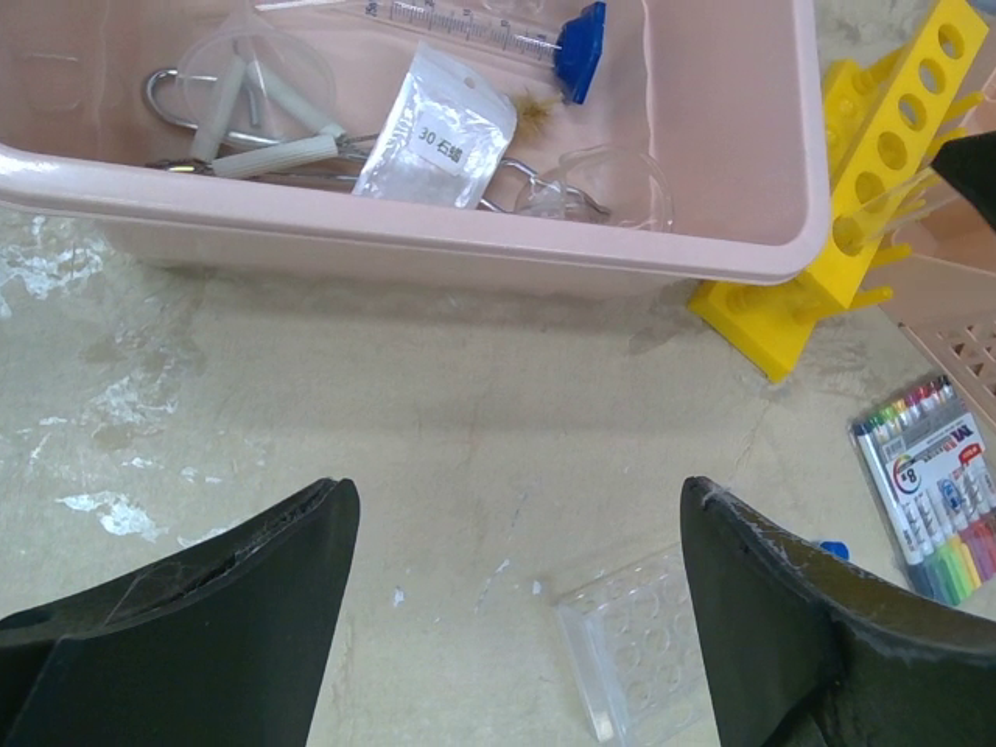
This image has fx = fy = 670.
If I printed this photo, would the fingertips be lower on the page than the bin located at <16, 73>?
Yes

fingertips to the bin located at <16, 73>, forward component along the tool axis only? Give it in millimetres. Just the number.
117

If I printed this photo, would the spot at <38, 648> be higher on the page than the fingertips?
No

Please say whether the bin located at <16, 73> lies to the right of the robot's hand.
No

